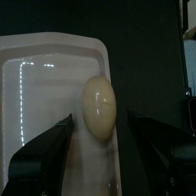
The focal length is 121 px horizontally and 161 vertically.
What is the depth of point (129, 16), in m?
0.220
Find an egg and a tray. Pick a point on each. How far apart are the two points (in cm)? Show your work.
Egg: at (99, 106), depth ≈ 14.7 cm
Tray: at (38, 69), depth ≈ 16.8 cm
Offset across the image ≈ 9.3 cm
Depth offset = 16.8 − 14.7 = 2.1 cm
Distance = √(offset across the image² + depth offset²) = √(9.3² + 2.1²) = 9.5 cm
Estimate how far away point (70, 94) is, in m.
0.176
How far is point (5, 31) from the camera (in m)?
0.165
